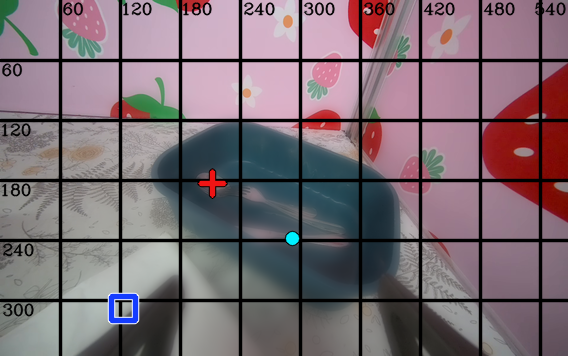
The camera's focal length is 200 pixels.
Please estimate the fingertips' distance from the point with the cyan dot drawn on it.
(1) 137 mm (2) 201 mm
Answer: 1
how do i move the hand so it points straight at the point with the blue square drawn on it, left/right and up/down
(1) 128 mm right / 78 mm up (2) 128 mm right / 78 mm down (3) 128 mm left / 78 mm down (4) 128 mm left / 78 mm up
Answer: 3
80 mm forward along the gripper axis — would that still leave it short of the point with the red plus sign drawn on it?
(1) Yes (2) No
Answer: 1
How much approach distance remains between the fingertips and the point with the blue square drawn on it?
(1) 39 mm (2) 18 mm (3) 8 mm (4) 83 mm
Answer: 1
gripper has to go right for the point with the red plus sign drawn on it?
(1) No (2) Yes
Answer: 1
